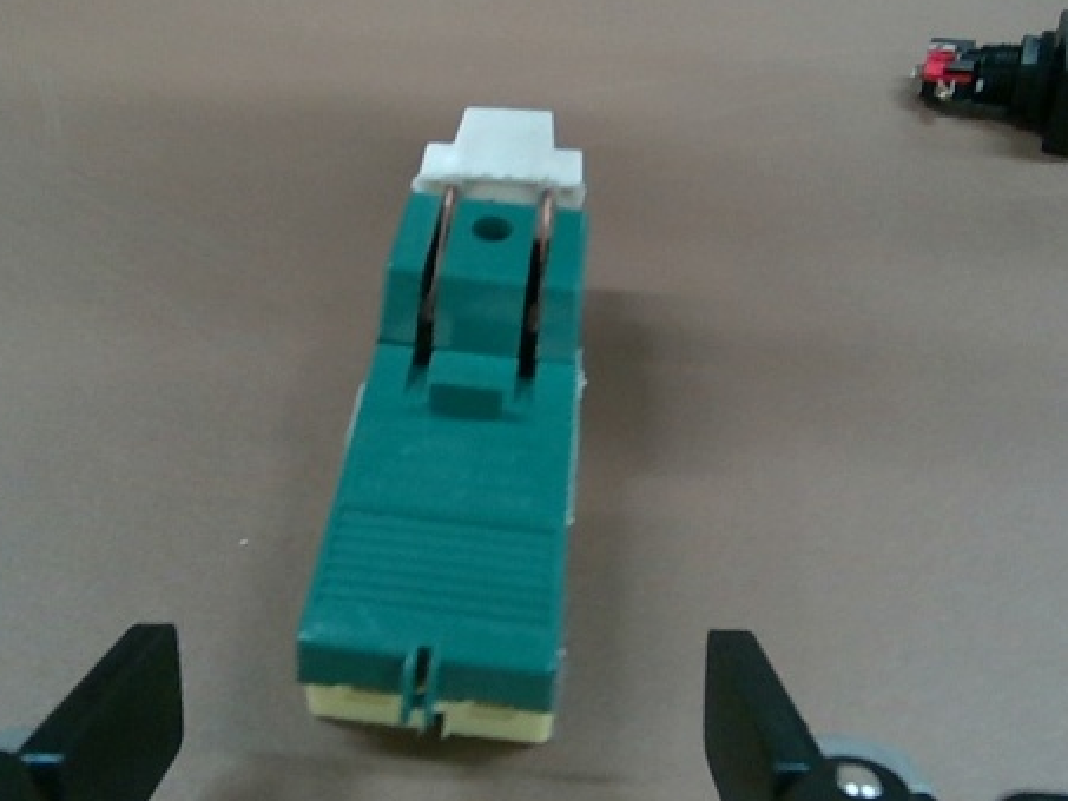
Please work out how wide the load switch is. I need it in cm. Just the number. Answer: 4.5
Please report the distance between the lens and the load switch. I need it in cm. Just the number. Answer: 16.5
